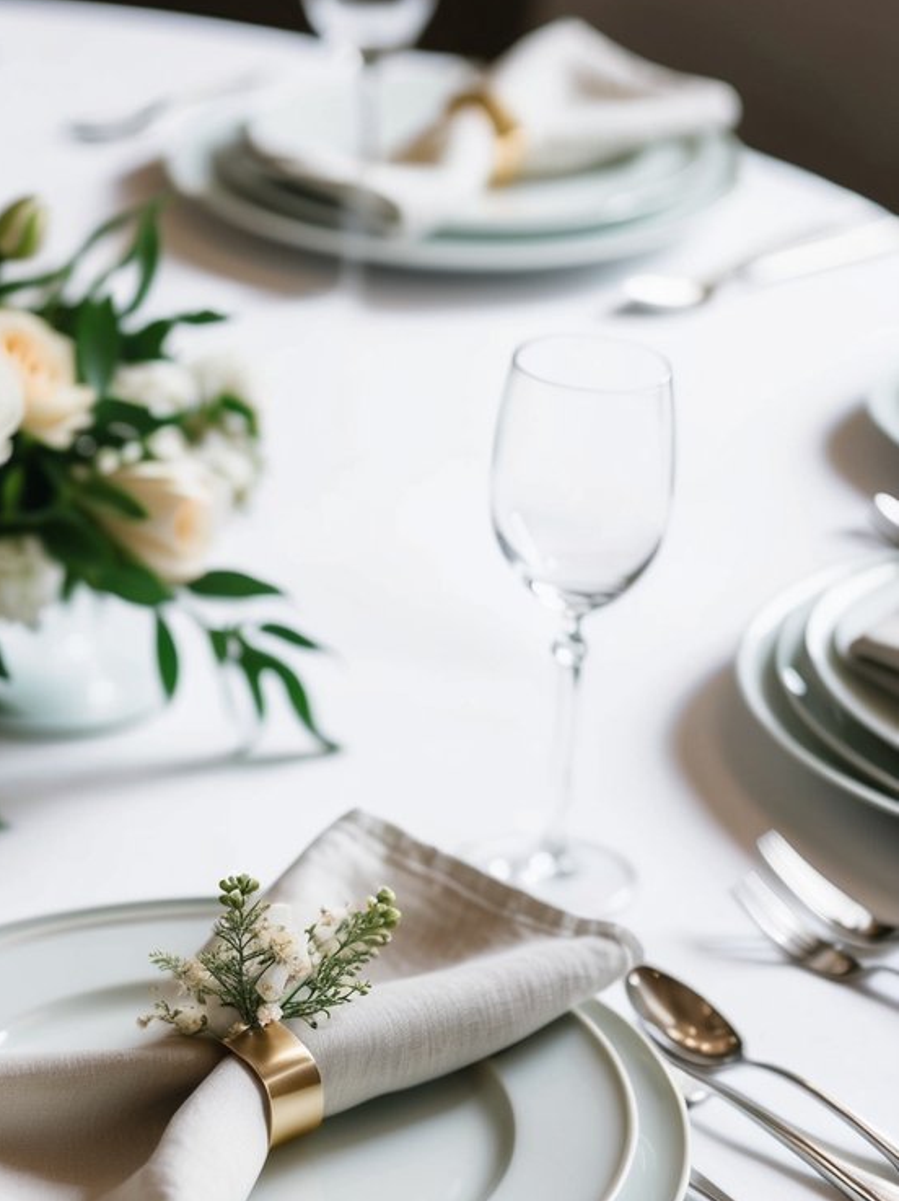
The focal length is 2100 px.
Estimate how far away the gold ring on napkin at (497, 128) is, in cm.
179.1
